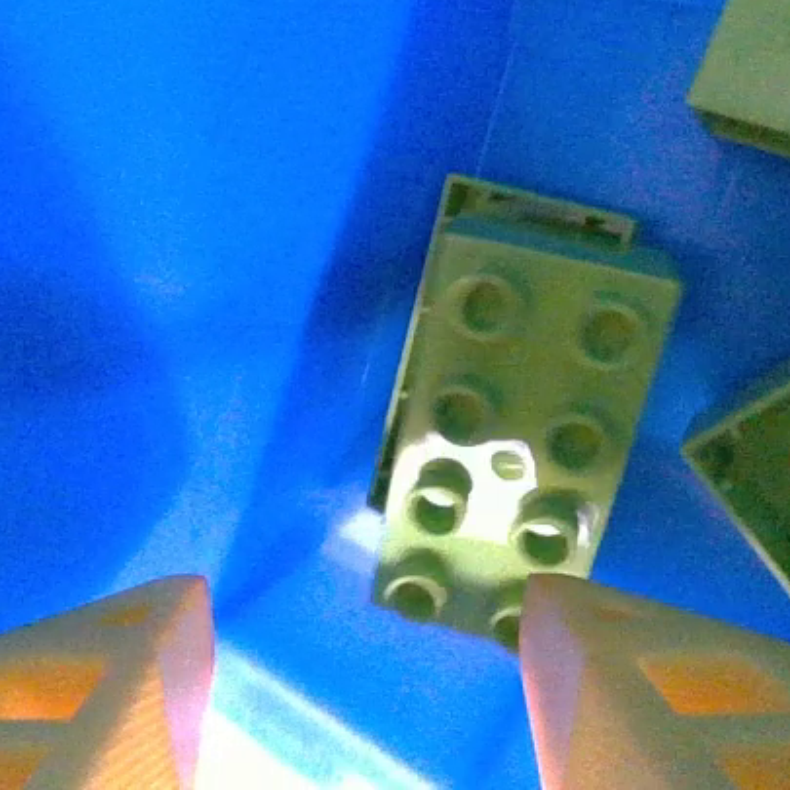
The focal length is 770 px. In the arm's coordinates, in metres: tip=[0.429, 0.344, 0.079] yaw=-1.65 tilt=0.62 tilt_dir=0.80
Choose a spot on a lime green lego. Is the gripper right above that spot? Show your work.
Lime green lego: pixel (525, 420)
Where the gripper would land: (449, 544)
Gap right in the image ≈ 0.011 m
Gap up in the image ≈ 0.020 m
Image right, in the arm's axes = (cos(yaw), sin(yaw)) = (cos(-1.65), sin(-1.65)) = (-0.079, -0.997)
Image up, in the arm's axes = (-sin(yaw), cos(yaw)) = (0.997, -0.079)
Move = gap right * image right + gap up * image up = 0.011 * (-0.079, -0.997) + 0.020 * (0.997, -0.079) = (0.019, -0.013) m
Goal = tip + move = (0.429, 0.344) + (0.019, -0.013) = (0.448, 0.331) m
Length of the move = sqrt(0.019^2 + (-0.013)^2) = 0.023 m
Lined up (within 0.02 m)? 0.023 >= 0.02, so no
